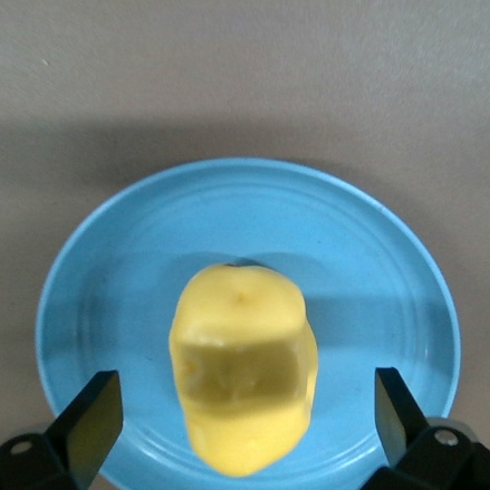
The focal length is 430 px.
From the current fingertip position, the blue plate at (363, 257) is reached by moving 5.3cm right, 3.8cm up and 5.1cm forward.
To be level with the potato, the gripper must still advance 1.6cm.
